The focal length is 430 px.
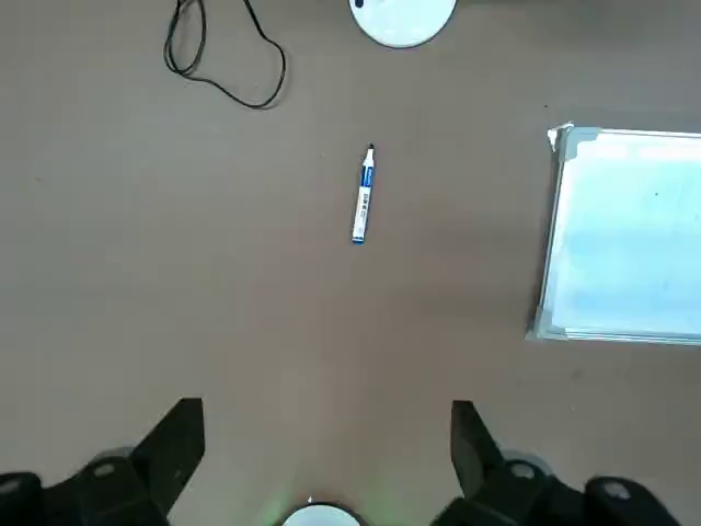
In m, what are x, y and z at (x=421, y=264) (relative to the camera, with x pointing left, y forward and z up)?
(-0.099, 0.613, 0.006)

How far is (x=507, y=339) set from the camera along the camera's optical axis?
0.631 meters

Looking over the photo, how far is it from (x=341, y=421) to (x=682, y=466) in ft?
1.778

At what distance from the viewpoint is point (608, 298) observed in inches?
23.80

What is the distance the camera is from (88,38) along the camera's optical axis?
0.565 m

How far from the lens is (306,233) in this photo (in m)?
0.609

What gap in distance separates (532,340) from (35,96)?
2.580ft

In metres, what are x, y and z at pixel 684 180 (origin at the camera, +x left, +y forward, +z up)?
(-0.447, 0.568, 0.120)

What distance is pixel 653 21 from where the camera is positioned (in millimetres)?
539

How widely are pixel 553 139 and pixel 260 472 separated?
671mm

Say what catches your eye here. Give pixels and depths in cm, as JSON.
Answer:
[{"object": "marker", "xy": [364, 208], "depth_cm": 58.9}]

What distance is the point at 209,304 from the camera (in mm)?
634

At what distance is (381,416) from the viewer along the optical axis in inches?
26.08

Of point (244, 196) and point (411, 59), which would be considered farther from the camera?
point (244, 196)

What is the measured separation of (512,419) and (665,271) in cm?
30.7

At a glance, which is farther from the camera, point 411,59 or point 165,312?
point 165,312

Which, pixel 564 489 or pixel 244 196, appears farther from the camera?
pixel 244 196

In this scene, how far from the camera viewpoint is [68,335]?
2.137 ft
